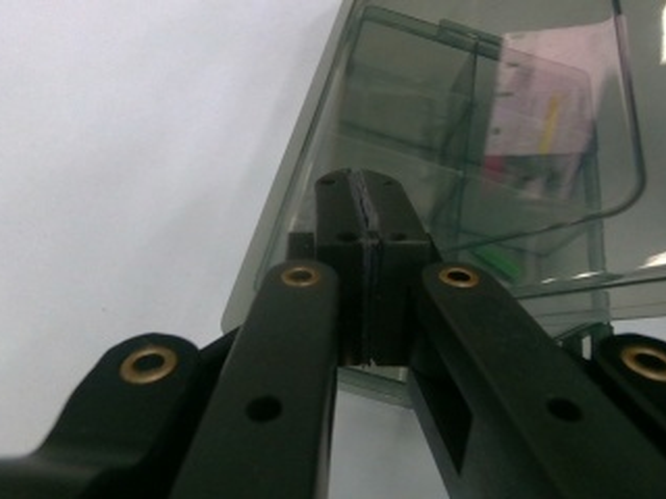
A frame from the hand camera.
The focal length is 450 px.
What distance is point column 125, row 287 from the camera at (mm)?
192

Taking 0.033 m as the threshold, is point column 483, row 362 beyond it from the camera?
Yes.

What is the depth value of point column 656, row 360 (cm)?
6.6

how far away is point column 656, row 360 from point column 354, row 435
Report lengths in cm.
13.3

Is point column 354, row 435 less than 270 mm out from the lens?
Yes.

